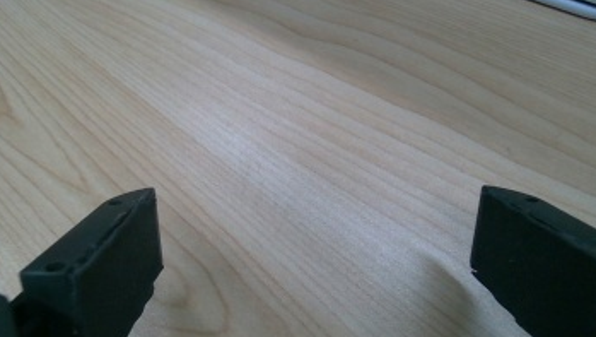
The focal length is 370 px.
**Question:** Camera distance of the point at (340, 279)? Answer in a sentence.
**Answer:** The distance between the lens and the point at (340, 279) is 10.4 centimetres.

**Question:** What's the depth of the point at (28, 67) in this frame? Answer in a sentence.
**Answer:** The distance between the lens and the point at (28, 67) is 15.0 centimetres.

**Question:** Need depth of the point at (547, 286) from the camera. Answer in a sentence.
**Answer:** The camera sees the point at (547, 286) at a depth of 6.9 centimetres.

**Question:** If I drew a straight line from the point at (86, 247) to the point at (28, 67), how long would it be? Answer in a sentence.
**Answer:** The distance of the point at (86, 247) from the point at (28, 67) is about 13.1 centimetres.

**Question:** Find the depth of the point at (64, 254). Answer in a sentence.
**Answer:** The distance between the camera and the point at (64, 254) comes out to 5.9 centimetres.

